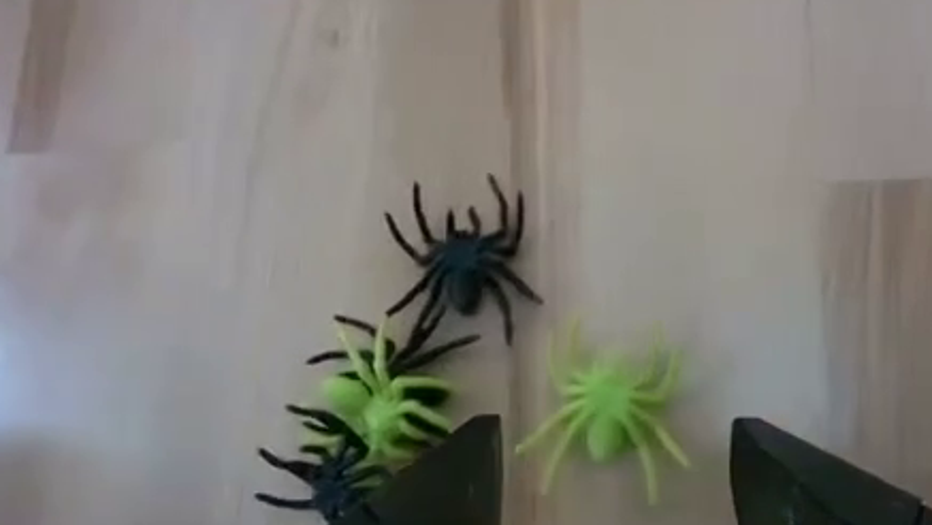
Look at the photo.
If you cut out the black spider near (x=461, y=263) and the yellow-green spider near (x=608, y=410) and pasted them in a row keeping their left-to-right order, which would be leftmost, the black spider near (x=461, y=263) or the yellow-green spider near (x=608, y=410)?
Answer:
the black spider
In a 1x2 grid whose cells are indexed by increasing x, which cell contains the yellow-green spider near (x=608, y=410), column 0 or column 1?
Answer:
column 1
